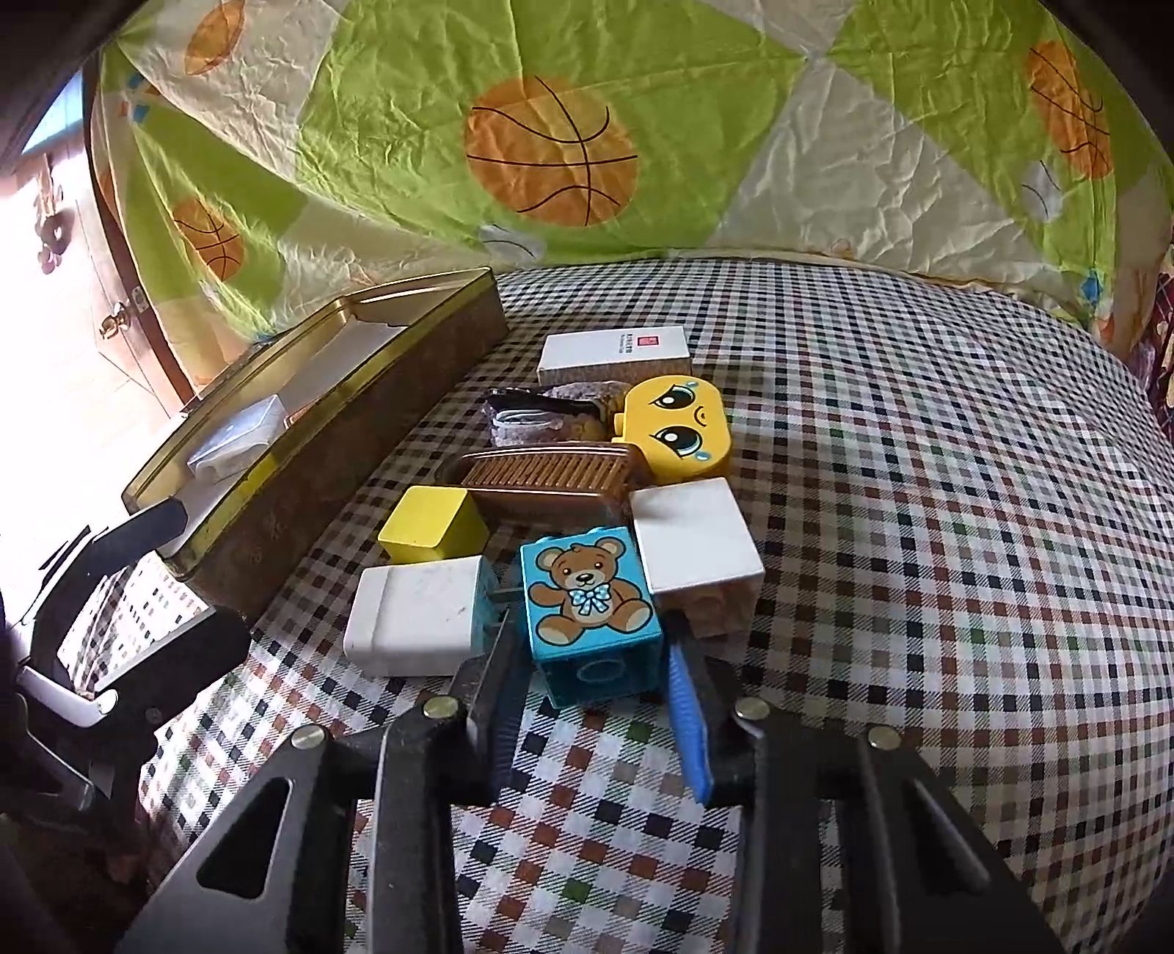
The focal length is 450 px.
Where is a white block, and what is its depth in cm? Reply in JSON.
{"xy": [694, 540], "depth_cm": 12.0}
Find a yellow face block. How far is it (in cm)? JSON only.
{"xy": [679, 430], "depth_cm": 15.4}
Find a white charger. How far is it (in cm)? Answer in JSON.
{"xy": [419, 613], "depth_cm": 13.0}
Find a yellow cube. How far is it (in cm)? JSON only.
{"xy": [434, 525], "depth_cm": 15.1}
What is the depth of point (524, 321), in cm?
32.9
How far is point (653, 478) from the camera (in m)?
0.14
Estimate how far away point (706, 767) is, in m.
0.07
